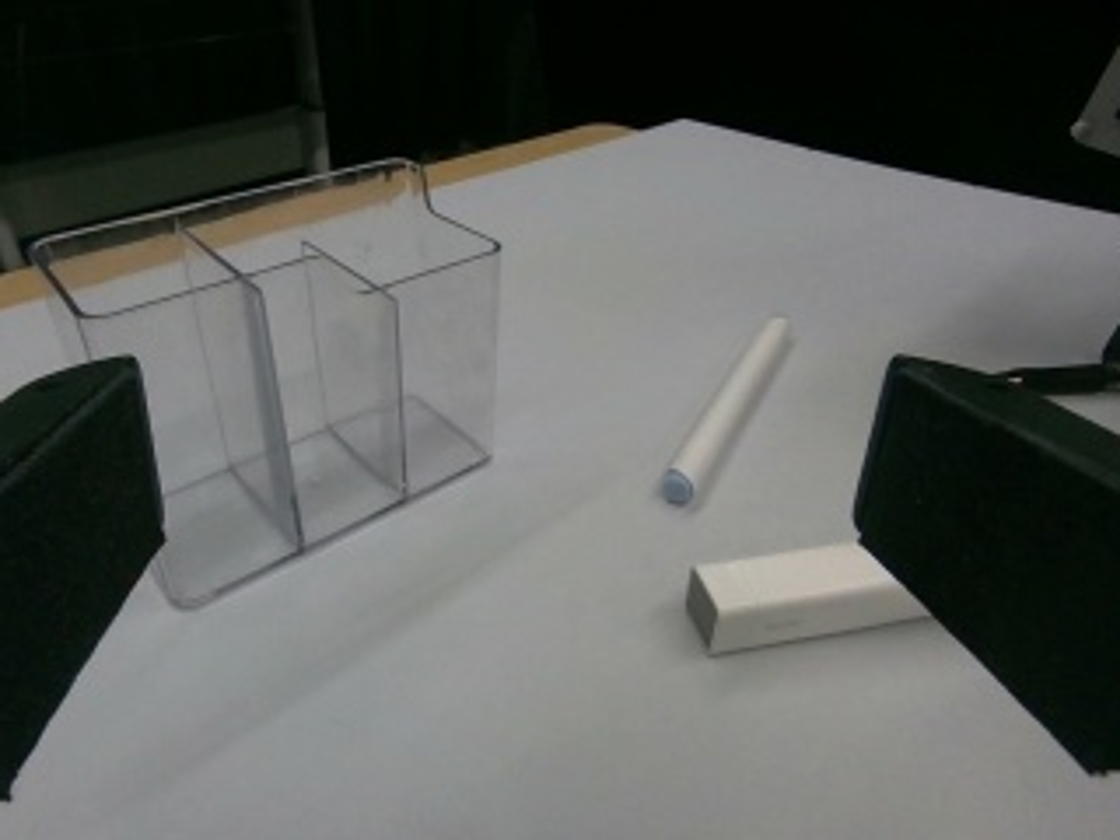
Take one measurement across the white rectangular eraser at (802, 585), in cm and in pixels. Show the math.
Physical size ≈ 2.3 cm
Edge pixels: (797, 554), (811, 634)
Size in the image = √((811 - 797)² + (634 - 554)²) = 81 px
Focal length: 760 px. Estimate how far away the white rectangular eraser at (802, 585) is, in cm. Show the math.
Distance from the camera = focal length · physical size / size in the image = 760 · 2.3 / 81 = 21.6 cm
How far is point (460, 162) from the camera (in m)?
0.666
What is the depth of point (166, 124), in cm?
201.9
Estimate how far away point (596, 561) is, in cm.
25.2
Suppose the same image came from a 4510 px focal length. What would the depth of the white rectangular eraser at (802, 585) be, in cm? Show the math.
Distance from the camera = focal length · physical size / size in the image = 4510 · 2.3 / 81 = 128.1 cm
